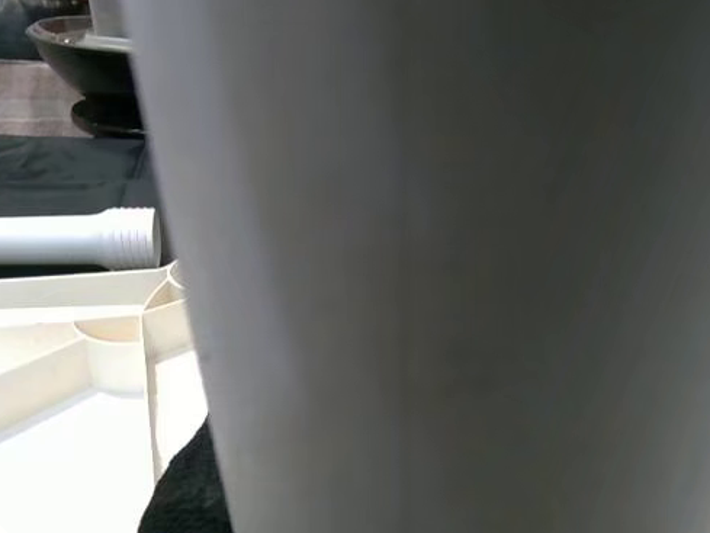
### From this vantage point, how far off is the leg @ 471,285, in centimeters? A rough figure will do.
5 cm

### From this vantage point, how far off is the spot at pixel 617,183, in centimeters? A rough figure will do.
4 cm

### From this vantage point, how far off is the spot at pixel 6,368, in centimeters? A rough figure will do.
26 cm

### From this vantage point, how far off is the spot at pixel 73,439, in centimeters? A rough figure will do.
24 cm

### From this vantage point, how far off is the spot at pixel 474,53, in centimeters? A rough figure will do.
4 cm

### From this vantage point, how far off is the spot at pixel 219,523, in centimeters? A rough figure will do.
7 cm

